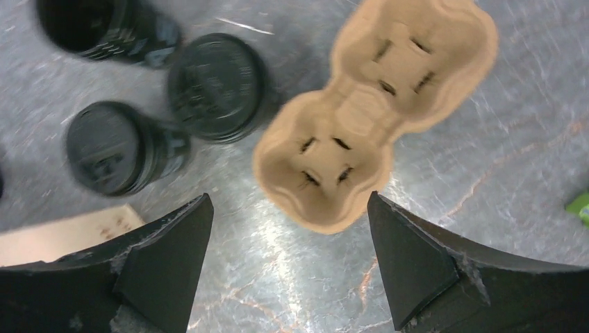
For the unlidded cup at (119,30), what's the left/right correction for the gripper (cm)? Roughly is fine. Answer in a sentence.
The side offset from the fingertips to the unlidded cup at (119,30) works out to 14 cm to the left.
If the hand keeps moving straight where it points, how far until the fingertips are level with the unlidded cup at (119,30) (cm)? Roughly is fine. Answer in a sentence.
Ignoring sideways offset, the unlidded cup at (119,30) is ahead of the fingertips along the approach axis by 16 cm.
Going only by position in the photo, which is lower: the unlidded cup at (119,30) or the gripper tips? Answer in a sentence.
The gripper tips are lower in the photo.
